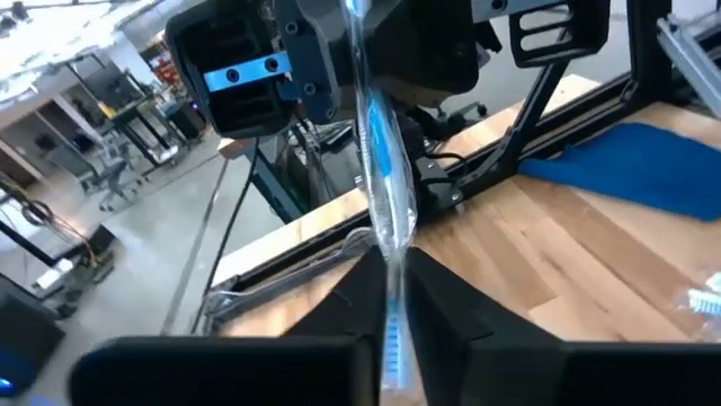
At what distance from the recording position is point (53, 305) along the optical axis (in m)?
3.244

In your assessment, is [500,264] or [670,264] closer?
[670,264]

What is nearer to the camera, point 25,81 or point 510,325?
point 510,325

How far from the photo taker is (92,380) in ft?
0.116

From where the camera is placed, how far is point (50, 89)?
4.579 metres

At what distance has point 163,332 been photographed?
7.647 ft

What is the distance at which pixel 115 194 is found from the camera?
16.138 feet

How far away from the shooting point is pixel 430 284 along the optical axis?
3.16 inches

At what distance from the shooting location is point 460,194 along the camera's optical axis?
514 millimetres

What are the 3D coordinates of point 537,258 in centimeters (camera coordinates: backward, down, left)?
(-40.5, 5.8, -19.5)

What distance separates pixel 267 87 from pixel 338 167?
245.2 centimetres

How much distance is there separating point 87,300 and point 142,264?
57.7 centimetres

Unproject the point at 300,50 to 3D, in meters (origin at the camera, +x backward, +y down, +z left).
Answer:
(-0.151, -0.065, 0.026)

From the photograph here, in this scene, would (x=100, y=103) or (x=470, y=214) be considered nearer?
(x=470, y=214)

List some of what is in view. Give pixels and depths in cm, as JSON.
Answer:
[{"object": "wrapped blue toothbrush", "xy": [383, 169], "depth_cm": 11.0}]

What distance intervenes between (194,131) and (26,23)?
211.9 centimetres

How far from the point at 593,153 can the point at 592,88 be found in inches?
7.25

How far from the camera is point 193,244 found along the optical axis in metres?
3.141
